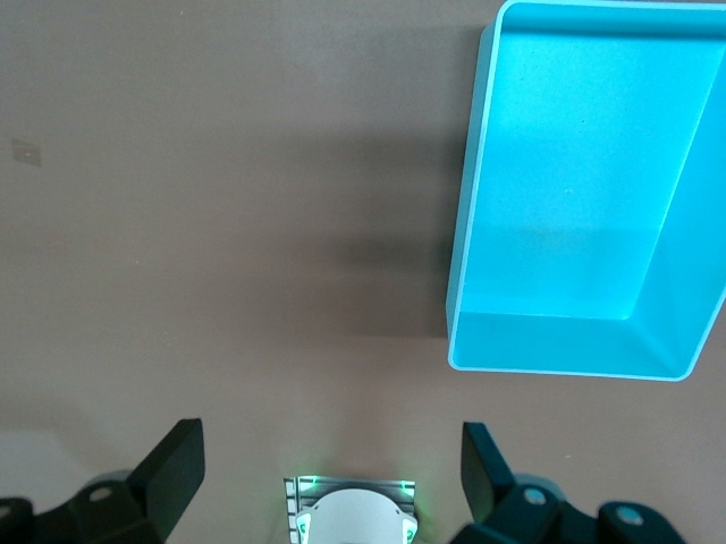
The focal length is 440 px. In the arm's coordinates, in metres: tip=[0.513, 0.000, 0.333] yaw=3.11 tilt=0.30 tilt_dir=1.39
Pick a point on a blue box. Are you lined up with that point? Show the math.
Blue box: at (588, 263)
Where the gripper would land: (366, 204)
Gap right in the picture ≈ 0.247 m
Gap up in the picture ≈ -0.067 m
Picture right, in the arm's axes = (cos(yaw), sin(yaw)) = (cos(3.11), sin(3.11)) = (-1.000, 0.032)
Picture up, in the arm's axes = (-sin(yaw), cos(yaw)) = (-0.032, -1.000)
Move = gap right × picture right + gap up × picture up = 0.247 × (-1.000, 0.032) + (-0.067) × (-0.032, -1.000) = (-0.245, 0.075) m
New position = tip + move = (0.513, 0.000) + (-0.245, 0.075) = (0.268, 0.075) m
Length of the move = √((-0.245)² + 0.075²) = 0.256 m
Lined up (within 0.02 m)? 0.256 ≥ 0.02, so no
